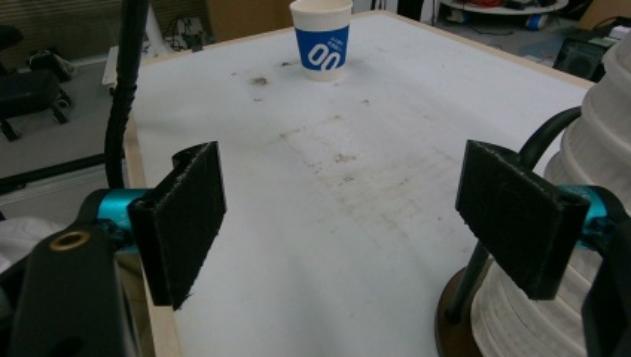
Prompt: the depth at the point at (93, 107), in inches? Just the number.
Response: 74.1

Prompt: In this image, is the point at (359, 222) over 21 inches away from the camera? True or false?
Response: False

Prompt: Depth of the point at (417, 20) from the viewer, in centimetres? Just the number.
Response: 151.5

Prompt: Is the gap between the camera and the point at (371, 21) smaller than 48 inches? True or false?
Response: True

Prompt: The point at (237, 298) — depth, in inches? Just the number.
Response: 8.3

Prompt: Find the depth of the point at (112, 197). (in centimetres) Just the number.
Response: 7.6

